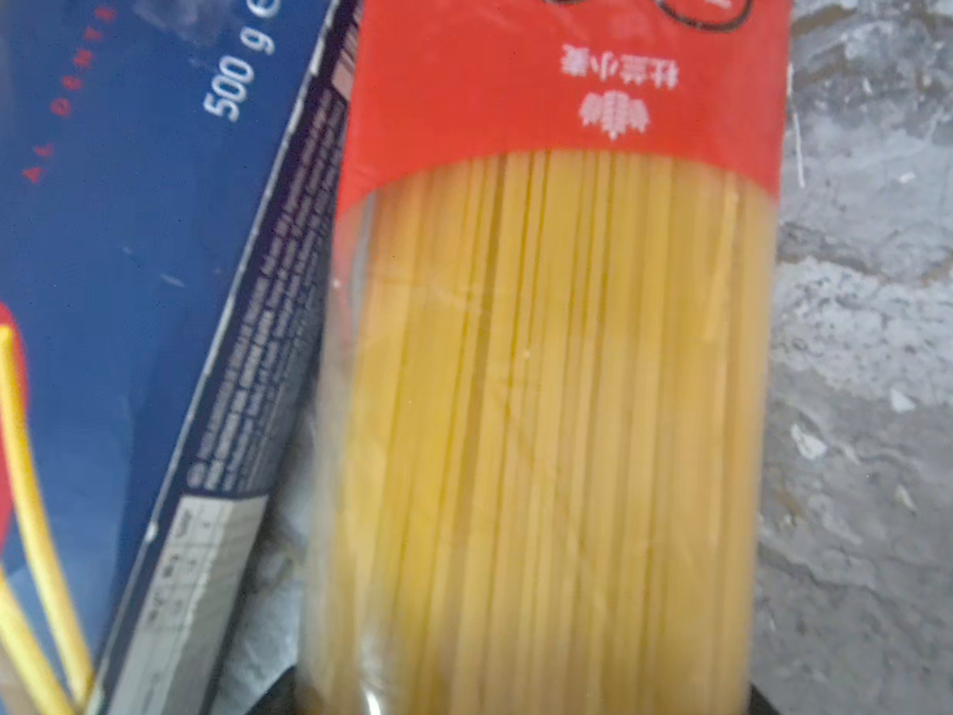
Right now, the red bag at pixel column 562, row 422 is 2.1 in from the gripper tips.
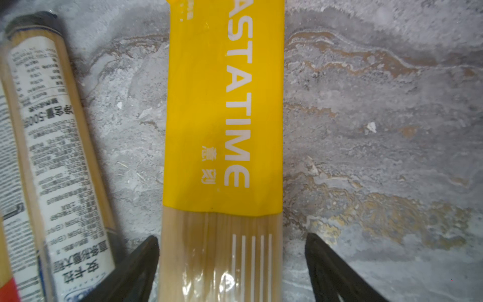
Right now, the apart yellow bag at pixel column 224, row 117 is 2.7 in from the gripper tips.
